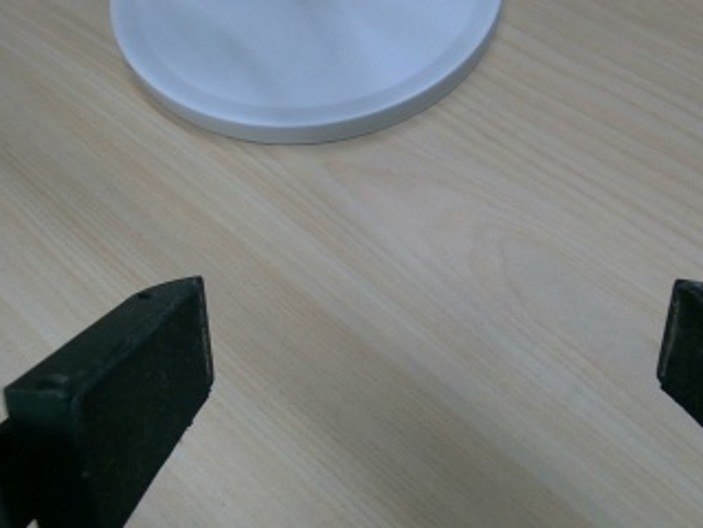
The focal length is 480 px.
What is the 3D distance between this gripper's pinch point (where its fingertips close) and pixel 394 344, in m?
0.08

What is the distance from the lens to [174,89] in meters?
0.23

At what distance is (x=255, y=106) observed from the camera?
0.22 metres

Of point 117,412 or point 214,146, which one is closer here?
point 117,412

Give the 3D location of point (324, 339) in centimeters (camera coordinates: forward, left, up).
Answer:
(18.7, 1.0, -2.9)

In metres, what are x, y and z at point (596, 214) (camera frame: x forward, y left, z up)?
(0.196, -0.105, 0.021)

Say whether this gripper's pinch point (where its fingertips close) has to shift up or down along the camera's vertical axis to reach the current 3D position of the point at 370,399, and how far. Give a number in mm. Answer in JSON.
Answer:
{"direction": "down", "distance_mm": 43}

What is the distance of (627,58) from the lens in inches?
8.95

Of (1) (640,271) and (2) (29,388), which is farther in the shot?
(1) (640,271)

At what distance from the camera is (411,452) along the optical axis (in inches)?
6.62

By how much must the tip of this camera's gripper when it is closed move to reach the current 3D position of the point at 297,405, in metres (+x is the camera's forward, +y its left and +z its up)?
(0.067, 0.038, -0.046)

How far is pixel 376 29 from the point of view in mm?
235

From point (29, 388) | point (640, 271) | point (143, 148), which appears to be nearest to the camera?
point (29, 388)

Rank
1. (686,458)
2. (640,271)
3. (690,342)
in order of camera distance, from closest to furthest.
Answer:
(690,342) < (686,458) < (640,271)

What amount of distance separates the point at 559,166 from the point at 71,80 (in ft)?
0.80

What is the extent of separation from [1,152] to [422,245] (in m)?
0.20

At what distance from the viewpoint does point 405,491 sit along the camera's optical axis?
0.536 ft

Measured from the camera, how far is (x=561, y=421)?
0.546 ft

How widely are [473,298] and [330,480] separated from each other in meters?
0.09

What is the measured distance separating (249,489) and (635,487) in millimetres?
134

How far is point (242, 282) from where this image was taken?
7.88 inches

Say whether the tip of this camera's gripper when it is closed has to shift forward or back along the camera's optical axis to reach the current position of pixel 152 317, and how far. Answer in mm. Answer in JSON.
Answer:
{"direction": "back", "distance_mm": 34}

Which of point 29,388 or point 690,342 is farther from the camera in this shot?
point 690,342

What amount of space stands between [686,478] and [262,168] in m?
0.21

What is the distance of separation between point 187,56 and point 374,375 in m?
0.18

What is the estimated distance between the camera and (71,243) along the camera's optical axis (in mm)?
216

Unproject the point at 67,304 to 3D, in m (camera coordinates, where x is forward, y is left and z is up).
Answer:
(0.204, 0.115, -0.017)
